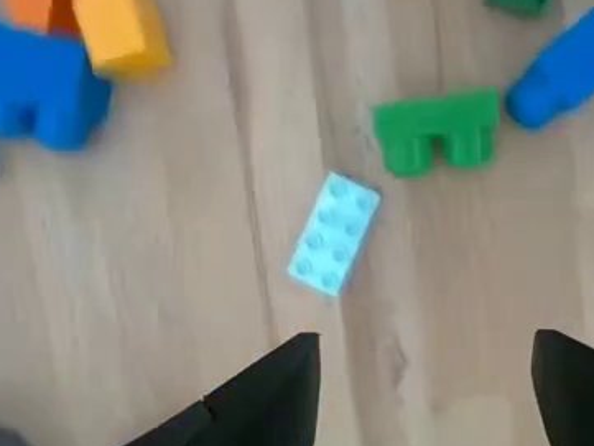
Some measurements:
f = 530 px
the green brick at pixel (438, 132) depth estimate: 10.6 inches
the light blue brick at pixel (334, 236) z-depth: 11.9 inches
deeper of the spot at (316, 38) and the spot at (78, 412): the spot at (78, 412)
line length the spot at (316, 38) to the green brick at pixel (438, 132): 3.5 inches
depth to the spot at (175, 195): 13.1 inches
